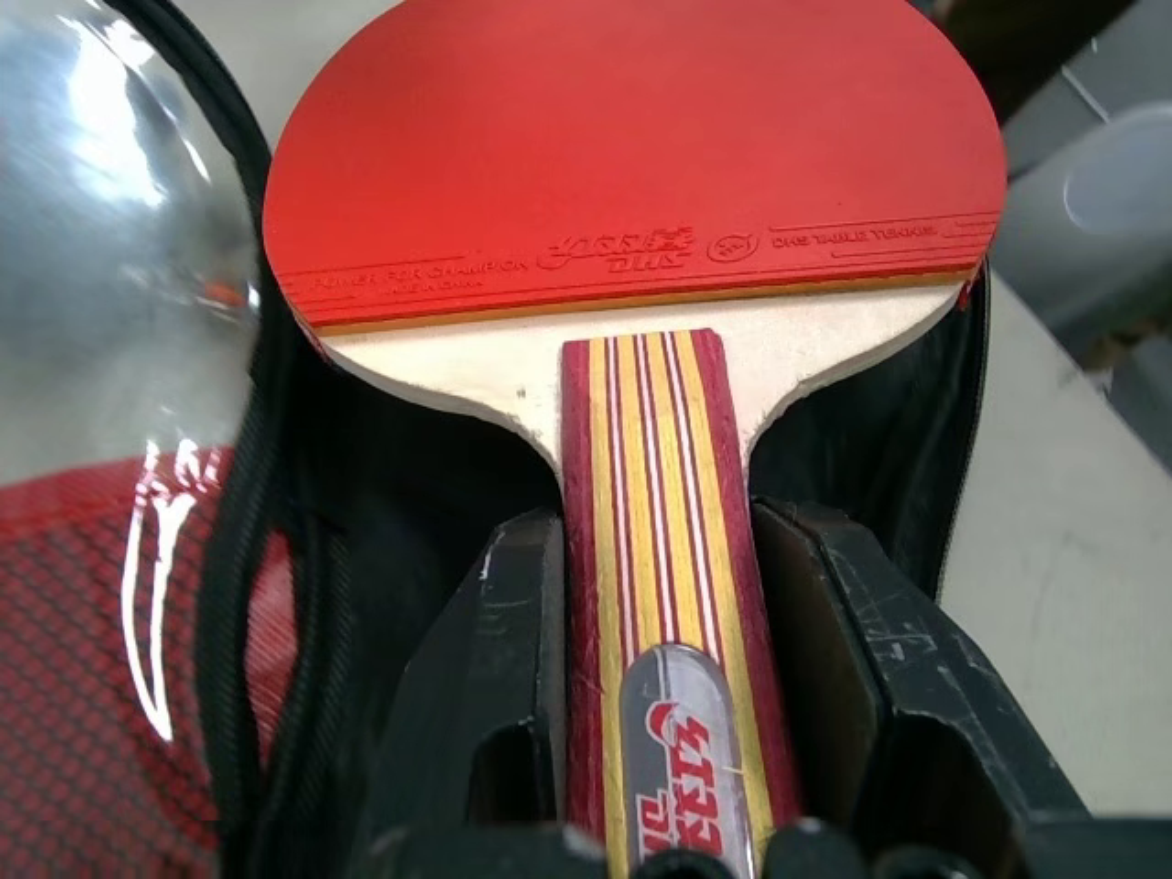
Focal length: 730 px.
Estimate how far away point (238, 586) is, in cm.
13.4
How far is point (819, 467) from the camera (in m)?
0.14
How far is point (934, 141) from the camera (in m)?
0.12
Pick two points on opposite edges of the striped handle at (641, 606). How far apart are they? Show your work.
Actual span ≈ 2.2 cm
Endpoints: (571, 608), (763, 603)
Apparent span = √((763 - 571)² + (608 - 603)²) = 192 px
